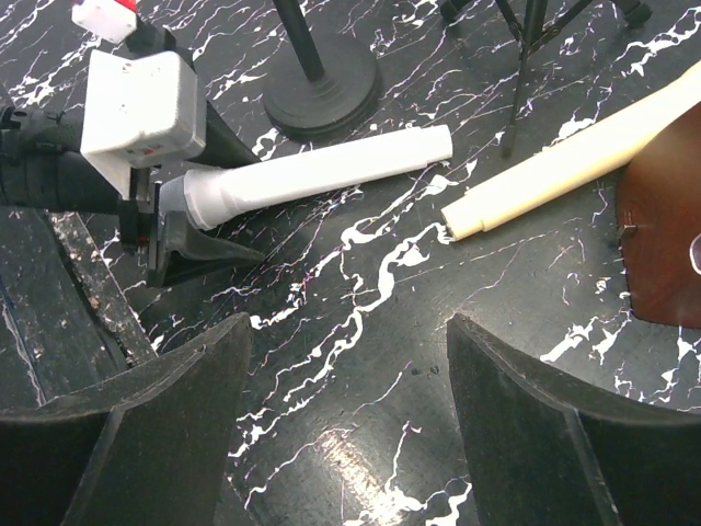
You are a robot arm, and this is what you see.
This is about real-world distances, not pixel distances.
### So how far is pixel [633, 219] from pixel [420, 482]?
21.2 cm.

### So how far is pixel [221, 179] from pixel [12, 392]?
25.7 cm.

### So how far is pixel [605, 410] from pixel [92, 226]?
44.7 cm.

### Find the distance between pixel [605, 410] and the camera.
6.9 cm.

### For pixel [420, 482] and pixel [12, 392], whose distance to the camera is larger?
Pixel [12, 392].

### If I'm looking through this camera, how far away is pixel [196, 61]?
44.8 cm.

### how far away is pixel [221, 179] from the camera in this shot
32.9 cm.

### Is pixel [633, 219] farther from the camera than pixel [92, 226], or is it the other way around?
Pixel [92, 226].

